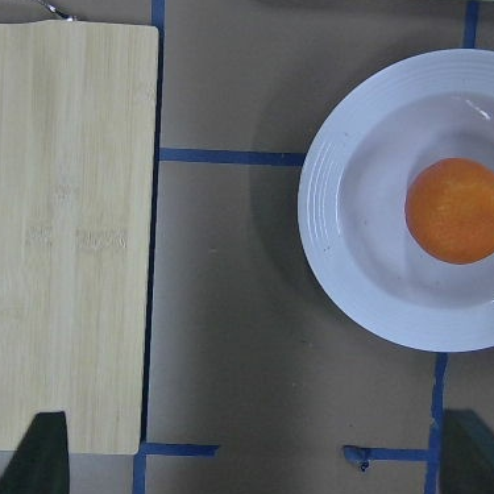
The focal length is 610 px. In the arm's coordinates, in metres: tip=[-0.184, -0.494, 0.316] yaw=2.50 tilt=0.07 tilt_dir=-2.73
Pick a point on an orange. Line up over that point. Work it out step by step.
Orange: at (459, 204)
Where the gripper would land: (206, 260)
Gap right in the picture ≈ 0.173 m
Gap up in the picture ≈ 0.043 m
Picture right, in the arm's axes = (cos(yaw), sin(yaw)) = (cos(2.50), sin(2.50)) = (-0.801, 0.598)
Picture up, in the arm's axes = (-sin(yaw), cos(yaw)) = (-0.598, -0.801)
Move = gap right · picture right + gap up · picture up = 0.173 · (-0.801, 0.598) + 0.043 · (-0.598, -0.801) = (-0.164, 0.069) m
New position = tip + move = (-0.184, -0.494) + (-0.164, 0.069) = (-0.348, -0.425) m
Length of the move = √((-0.164)² + 0.069²) = 0.178 m
Lined up before moving (within 0.02 m)? 0.178 ≥ 0.02, so no
